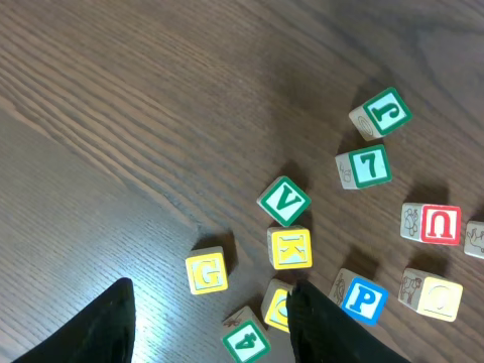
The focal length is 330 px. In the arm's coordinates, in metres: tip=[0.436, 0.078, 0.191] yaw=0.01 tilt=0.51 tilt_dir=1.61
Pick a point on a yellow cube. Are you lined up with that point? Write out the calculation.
Yellow cube: pixel (205, 260)
Spot straight below the gripper: (211, 230)
Gap right in the image ≈ -0.005 m
Gap up in the image ≈ -0.021 m
Image right, in the arm's axes = (cos(yaw), sin(yaw)) = (cos(0.01), sin(0.01)) = (1.000, 0.010)
Image up, in the arm's axes = (-sin(yaw), cos(yaw)) = (-0.010, 1.000)
Move = gap right × image right + gap up × image up = -0.005 × (1.000, 0.010) + (-0.021) × (-0.010, 1.000) = (-0.005, -0.021) m
Target = tip + move = (0.436, 0.078) + (-0.005, -0.021) = (0.431, 0.057) m
Length of the move = √((-0.005)² + (-0.021)²) = 0.022 m
Lined up (within 0.02 m)? 0.022 ≥ 0.02, so no
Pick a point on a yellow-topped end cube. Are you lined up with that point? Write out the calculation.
Yellow-topped end cube: pixel (441, 296)
Spot straight below the gripper: (211, 230)
Gap right in the image ≈ 0.180 m
Gap up in the image ≈ -0.047 m
Image right, in the arm's axes = (cos(yaw), sin(yaw)) = (cos(0.01), sin(0.01)) = (1.000, 0.010)
Image up, in the arm's axes = (-sin(yaw), cos(yaw)) = (-0.010, 1.000)
Move = gap right × image right + gap up × image up = 0.180 × (1.000, 0.010) + (-0.047) × (-0.010, 1.000) = (0.180, -0.045) m
Target = tip + move = (0.436, 0.078) + (0.180, -0.045) = (0.616, 0.033) m
Length of the move = √(0.180² + (-0.045)²) = 0.186 m
Lined up (within 0.02 m)? 0.186 ≥ 0.02, so no
